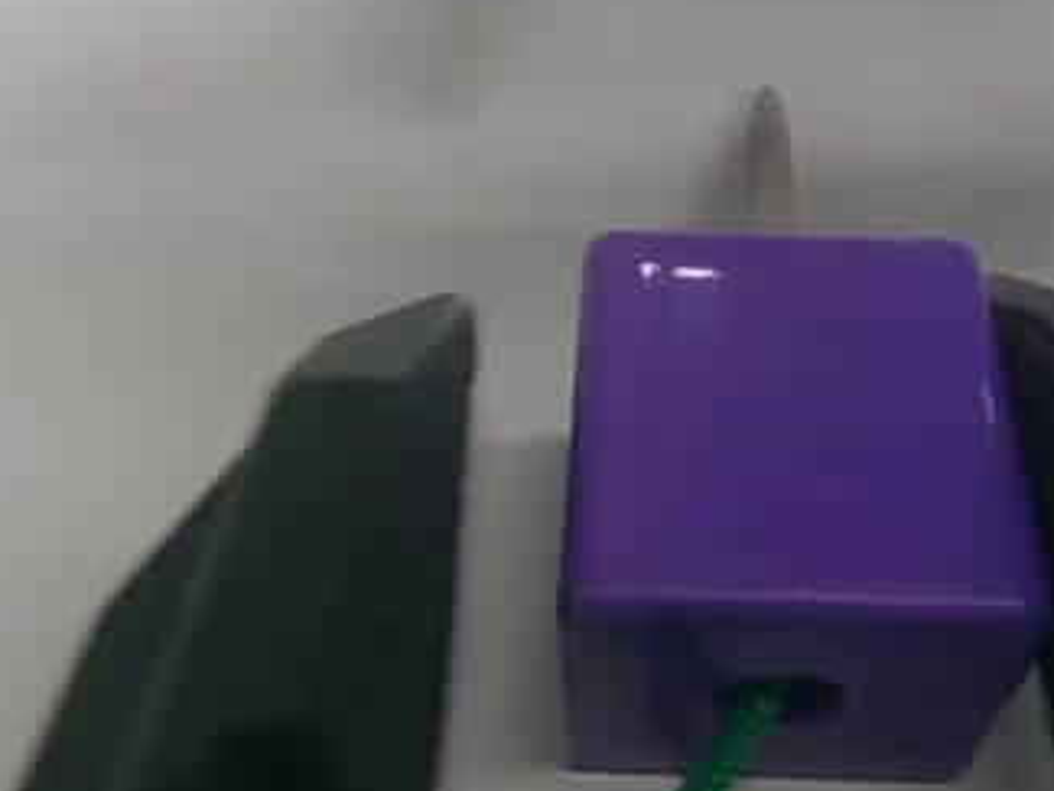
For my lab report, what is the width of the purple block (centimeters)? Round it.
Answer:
3 centimeters.
